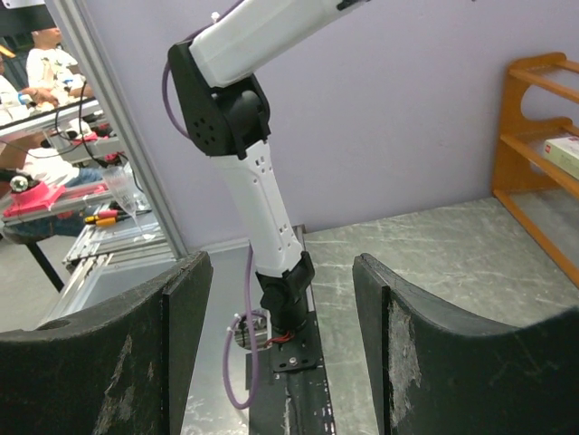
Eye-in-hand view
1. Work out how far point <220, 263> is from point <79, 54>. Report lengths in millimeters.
486 mm
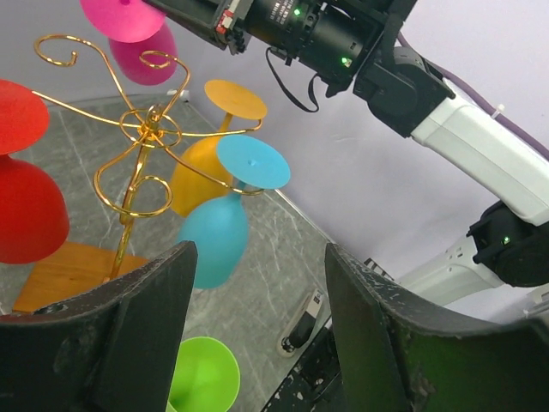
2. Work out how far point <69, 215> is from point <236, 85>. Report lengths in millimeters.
382 mm
